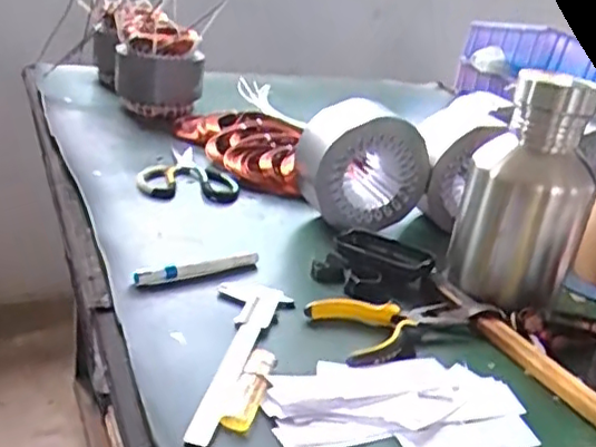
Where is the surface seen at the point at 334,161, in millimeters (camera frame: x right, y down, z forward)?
(43, -74, 822)

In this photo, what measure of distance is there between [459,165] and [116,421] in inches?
21.69

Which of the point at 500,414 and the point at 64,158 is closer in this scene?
the point at 500,414

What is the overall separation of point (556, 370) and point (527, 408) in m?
0.062

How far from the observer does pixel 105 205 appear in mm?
784

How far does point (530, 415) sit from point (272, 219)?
0.424 meters

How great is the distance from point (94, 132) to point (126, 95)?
6.73 inches

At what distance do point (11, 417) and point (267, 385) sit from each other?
3.800 ft

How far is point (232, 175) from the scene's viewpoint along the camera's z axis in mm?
980

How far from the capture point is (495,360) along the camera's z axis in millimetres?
647

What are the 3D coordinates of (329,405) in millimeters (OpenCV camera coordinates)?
(24, 141, 538)

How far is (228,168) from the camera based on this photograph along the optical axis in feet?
3.254

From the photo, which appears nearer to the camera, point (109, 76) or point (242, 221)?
point (242, 221)

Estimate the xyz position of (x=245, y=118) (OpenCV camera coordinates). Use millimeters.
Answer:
(-87, -173, 1139)

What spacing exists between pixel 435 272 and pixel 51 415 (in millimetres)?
1078

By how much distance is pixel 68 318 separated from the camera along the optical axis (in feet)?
5.980

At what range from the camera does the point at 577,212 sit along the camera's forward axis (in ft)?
2.290

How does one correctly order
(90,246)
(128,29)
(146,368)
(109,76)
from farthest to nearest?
(109,76), (128,29), (90,246), (146,368)

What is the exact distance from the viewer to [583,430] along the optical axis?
567mm

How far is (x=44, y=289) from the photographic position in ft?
6.451

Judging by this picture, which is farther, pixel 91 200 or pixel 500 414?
pixel 91 200

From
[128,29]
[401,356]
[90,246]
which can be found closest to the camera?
[401,356]

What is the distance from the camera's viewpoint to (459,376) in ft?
1.979
